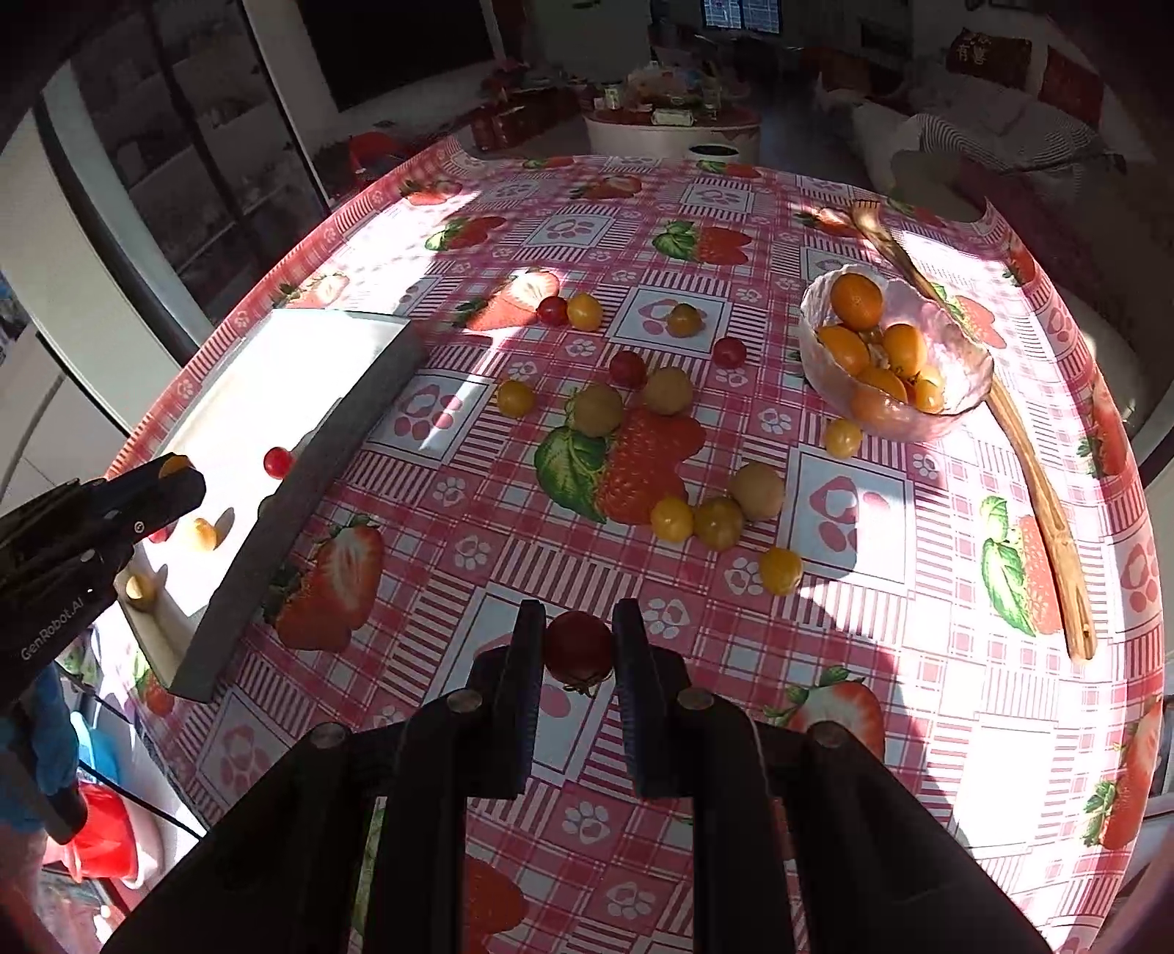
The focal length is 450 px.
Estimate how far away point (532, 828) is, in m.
0.147
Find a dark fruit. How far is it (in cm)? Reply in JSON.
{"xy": [577, 643], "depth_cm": 11.3}
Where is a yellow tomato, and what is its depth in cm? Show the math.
Location: (670, 514)
Opposite edges: (672, 497), (672, 542)
Size in the image = 542 - 497 = 45 px
True size: about 2.0 cm
Depth = focal length * true size / size in the image = 450 * 2.0 / 45 = 20.0 cm
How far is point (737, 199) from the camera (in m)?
0.383
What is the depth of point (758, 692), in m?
0.163
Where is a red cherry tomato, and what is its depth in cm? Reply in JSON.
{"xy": [625, 369], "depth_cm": 24.5}
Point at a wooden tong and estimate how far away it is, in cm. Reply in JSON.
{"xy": [866, 213], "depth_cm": 32.9}
